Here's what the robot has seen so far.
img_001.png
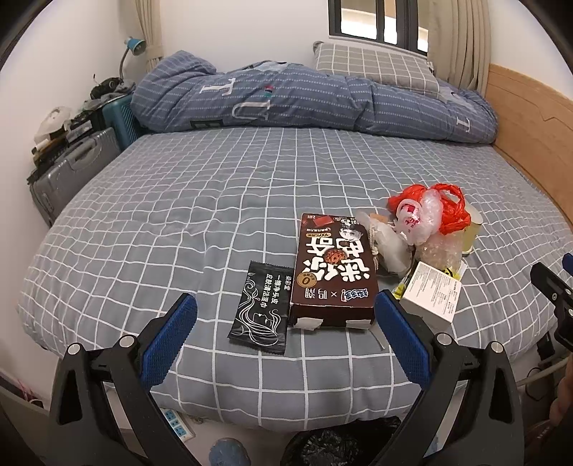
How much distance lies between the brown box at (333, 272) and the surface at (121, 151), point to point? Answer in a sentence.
The segment joining the brown box at (333, 272) and the surface at (121, 151) has a length of 109.2 centimetres.
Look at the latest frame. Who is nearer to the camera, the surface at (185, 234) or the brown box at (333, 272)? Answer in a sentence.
Looking at the surface at (185, 234) and the brown box at (333, 272), what sits nearer the lens is the brown box at (333, 272).
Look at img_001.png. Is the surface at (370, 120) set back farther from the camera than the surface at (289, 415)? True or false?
True.
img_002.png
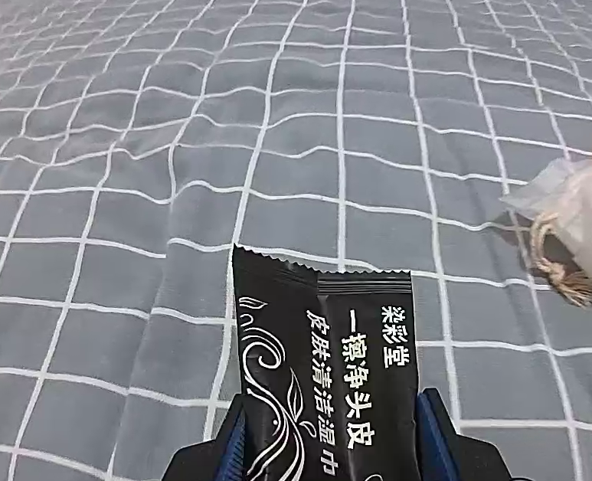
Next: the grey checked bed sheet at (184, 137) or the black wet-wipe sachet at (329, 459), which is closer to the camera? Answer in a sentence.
The nearer to the camera, of the grey checked bed sheet at (184, 137) and the black wet-wipe sachet at (329, 459), is the black wet-wipe sachet.
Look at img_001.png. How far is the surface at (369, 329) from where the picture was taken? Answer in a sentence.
Looking through the camera, the surface at (369, 329) is about 21.8 centimetres away.
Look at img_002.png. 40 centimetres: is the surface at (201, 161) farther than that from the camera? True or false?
False.
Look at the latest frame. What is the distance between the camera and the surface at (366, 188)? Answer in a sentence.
The estimated depth of the surface at (366, 188) from the camera is 24.5 centimetres.
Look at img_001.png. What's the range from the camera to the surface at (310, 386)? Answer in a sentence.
The picture puts the surface at (310, 386) at a depth of 18.4 centimetres.
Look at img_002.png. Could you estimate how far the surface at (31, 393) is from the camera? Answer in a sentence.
Judging by eye, the surface at (31, 393) is 18.1 centimetres from the camera.
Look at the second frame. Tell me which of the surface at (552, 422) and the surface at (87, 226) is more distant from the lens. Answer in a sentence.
In terms of distance to the camera, between the surface at (552, 422) and the surface at (87, 226) the larger belongs to the surface at (87, 226).
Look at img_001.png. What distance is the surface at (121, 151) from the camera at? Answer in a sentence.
The estimated depth of the surface at (121, 151) from the camera is 78.3 centimetres.
